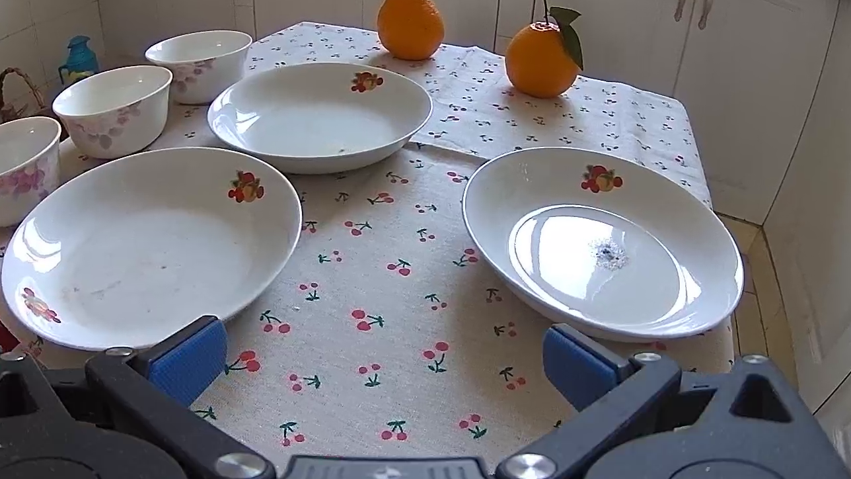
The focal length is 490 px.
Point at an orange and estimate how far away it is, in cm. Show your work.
Position in the image: (408, 20)
Opposite edges: (380, 42), (436, 7)
Size in pixels = √((436 - 380)² + (42 - 7)²) = 66 px
Actual size ≈ 7.8 cm
Distance = focal length · actual size / size in pixels = 490 · 7.8 / 66 = 57.9 cm
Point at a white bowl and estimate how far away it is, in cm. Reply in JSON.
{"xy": [114, 112], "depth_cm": 32.7}
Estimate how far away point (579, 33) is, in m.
1.044
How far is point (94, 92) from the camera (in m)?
0.389
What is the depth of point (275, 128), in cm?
41.1
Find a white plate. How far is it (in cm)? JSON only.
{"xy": [155, 241], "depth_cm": 27.8}
